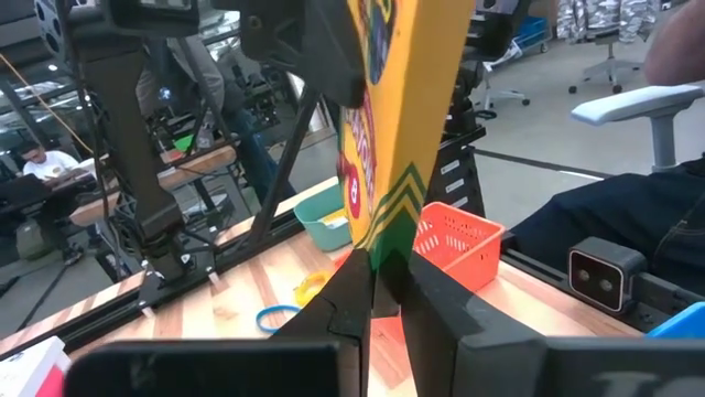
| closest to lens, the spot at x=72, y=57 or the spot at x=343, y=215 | The spot at x=72, y=57 |
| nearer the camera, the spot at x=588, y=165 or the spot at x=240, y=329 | The spot at x=240, y=329 |
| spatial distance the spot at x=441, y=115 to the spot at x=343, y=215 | 19.3 inches |
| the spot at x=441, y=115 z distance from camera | 2.7 inches |
